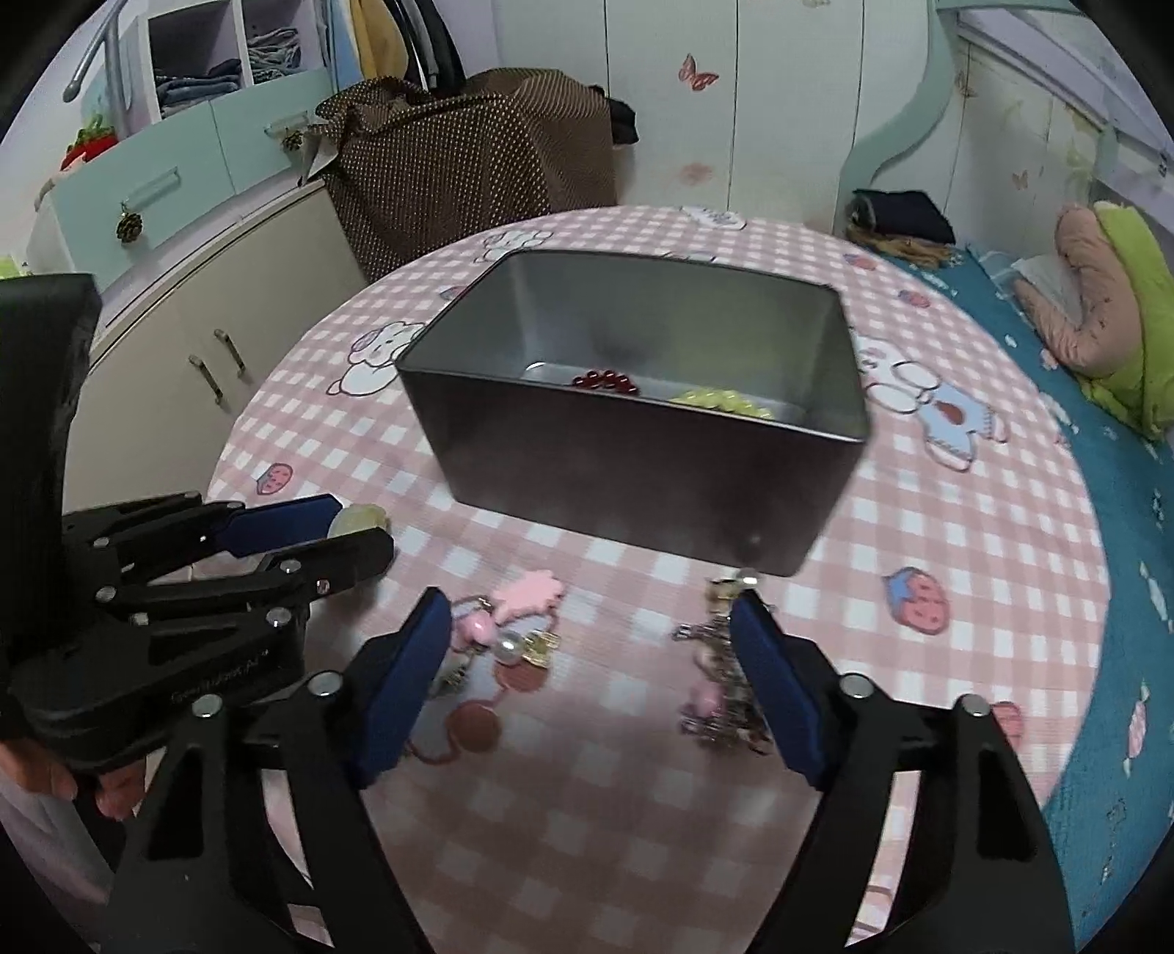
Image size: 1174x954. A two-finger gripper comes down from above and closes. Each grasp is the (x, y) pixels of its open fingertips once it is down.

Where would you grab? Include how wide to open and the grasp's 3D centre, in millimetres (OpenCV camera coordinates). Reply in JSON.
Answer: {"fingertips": [[765, 402], [896, 467]], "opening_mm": 53, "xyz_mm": [84, -15, 139]}

